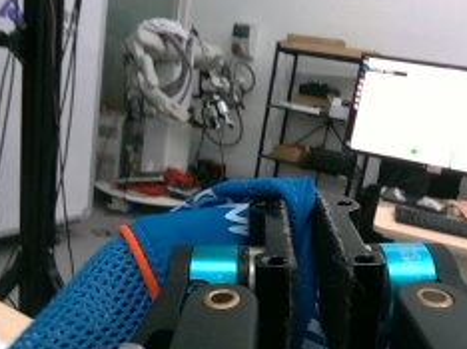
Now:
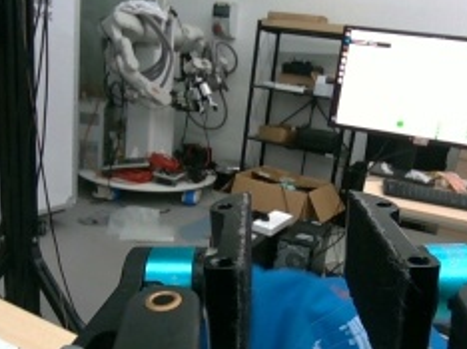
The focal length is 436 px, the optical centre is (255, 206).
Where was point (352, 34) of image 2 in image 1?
[369, 62]
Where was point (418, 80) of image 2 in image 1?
[433, 110]
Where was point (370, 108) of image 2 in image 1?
[385, 135]
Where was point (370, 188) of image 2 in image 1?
[382, 214]
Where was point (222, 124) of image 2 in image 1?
[237, 142]
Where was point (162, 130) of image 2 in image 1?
[178, 145]
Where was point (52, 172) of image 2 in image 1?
[71, 184]
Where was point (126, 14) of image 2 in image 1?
[149, 33]
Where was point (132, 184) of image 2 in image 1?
[147, 197]
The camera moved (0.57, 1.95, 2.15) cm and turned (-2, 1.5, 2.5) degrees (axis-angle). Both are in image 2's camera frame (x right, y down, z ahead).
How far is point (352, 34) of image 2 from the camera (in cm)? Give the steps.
Same point in image 1: (369, 62)
Lens distortion: small
Without the rotation = (369, 62) rotated by (2, -1.5, -2.5) degrees = (351, 41)
Parallax in y = 41 - 34 = 7 px, too small to triangulate
Depth by eye ≈ 154.6 cm
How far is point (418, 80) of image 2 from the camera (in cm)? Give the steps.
Same point in image 1: (433, 110)
Lens distortion: small
Without the rotation = (433, 110) rotated by (2, -1.5, -2.5) degrees = (417, 88)
Parallax in y = 88 - 80 = 8 px, too small to triangulate
Depth by eye ≈ 151.0 cm
